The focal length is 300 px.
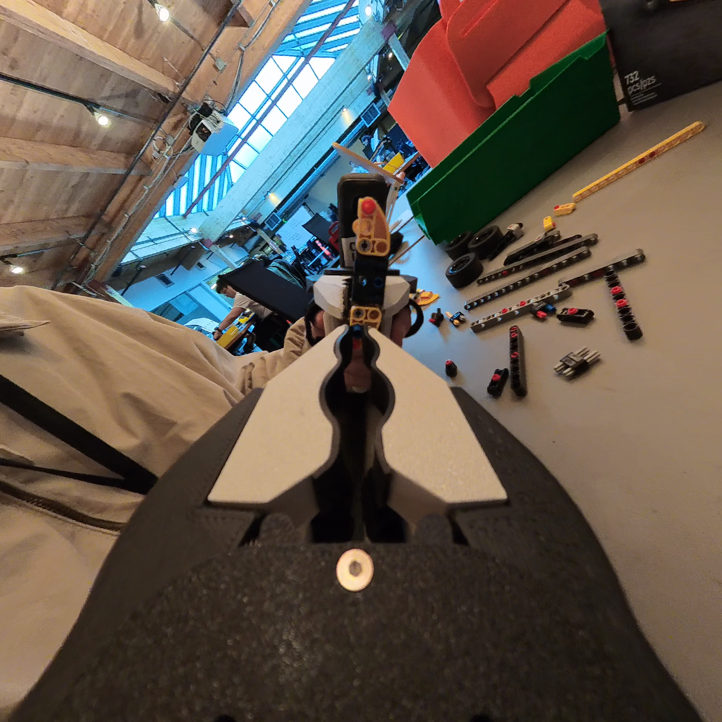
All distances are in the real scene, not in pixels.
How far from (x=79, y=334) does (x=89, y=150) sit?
5.211 metres

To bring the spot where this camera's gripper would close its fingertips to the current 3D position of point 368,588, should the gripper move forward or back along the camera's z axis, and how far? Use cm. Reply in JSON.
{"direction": "back", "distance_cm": 10.4}

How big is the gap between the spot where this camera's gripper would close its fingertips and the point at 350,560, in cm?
11.2

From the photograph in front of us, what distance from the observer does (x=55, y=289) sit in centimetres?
483.9

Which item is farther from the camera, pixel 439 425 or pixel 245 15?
pixel 245 15

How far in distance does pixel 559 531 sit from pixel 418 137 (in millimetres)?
1017

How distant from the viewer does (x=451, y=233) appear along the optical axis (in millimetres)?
491

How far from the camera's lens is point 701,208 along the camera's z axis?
0.714 feet

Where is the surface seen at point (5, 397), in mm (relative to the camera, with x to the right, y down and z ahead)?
(-270, 28, 230)

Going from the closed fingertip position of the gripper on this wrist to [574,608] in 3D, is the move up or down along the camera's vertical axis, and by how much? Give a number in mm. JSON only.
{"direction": "down", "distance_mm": 55}

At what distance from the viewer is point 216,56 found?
12.535ft

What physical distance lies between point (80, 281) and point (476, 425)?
6.857 meters

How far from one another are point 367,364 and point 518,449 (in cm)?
6.7

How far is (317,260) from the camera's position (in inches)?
194.25

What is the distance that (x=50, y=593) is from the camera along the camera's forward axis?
0.188 metres

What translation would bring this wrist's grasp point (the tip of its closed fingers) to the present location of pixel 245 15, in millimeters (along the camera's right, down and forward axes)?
(-1368, -4068, 3432)

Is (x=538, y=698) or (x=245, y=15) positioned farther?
(x=245, y=15)

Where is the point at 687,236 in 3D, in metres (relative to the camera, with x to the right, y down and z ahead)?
(0.225, -0.086, 0.209)

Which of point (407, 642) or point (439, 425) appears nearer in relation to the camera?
point (407, 642)

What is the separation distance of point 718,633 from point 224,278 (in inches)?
55.45

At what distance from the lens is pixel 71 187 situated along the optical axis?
12.535 feet

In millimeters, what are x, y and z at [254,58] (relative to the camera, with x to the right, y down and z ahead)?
(-1402, -3984, 3984)

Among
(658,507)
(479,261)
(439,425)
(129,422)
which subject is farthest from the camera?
(479,261)

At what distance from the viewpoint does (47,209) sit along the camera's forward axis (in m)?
3.785

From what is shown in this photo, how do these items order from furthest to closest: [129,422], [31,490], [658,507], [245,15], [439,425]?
[245,15] → [129,422] → [31,490] → [658,507] → [439,425]

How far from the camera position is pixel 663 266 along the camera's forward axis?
20.6 centimetres

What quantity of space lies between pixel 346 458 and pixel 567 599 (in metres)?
0.232
